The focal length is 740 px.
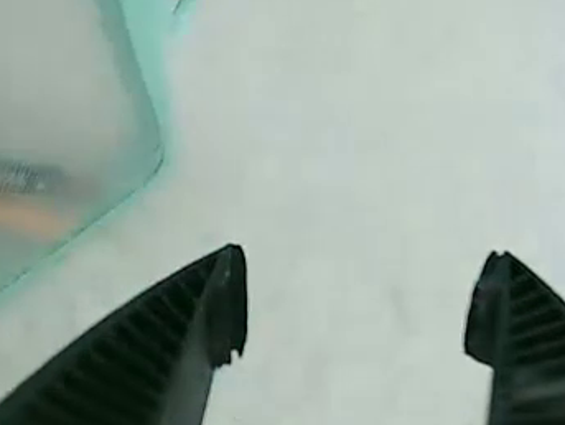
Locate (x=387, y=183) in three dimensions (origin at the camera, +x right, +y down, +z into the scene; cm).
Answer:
(4.9, -1.4, 34.6)

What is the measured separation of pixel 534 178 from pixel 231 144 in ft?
0.483

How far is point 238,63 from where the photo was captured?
0.363 m

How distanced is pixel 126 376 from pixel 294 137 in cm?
25.7

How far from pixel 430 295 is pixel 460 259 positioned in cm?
2.3

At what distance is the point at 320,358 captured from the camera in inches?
12.39

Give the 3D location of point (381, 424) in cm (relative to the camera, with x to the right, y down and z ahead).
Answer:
(4.0, 8.5, 30.9)

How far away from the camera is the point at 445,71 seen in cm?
37.3

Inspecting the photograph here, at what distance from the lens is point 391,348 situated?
1.049ft

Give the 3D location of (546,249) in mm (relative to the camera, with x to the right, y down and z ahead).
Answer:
(122, 17, 347)

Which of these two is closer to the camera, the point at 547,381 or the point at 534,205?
the point at 547,381

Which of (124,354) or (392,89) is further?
(392,89)

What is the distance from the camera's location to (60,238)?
329mm

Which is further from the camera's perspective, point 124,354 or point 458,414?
point 458,414

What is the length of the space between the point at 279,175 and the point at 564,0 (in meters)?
0.192

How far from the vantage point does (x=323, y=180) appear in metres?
0.344

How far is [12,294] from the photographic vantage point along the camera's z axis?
318mm

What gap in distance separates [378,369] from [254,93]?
0.141 m

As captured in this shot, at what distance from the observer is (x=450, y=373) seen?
0.320m

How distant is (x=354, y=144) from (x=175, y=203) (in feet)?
0.292

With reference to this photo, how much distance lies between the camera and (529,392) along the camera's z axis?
96 millimetres
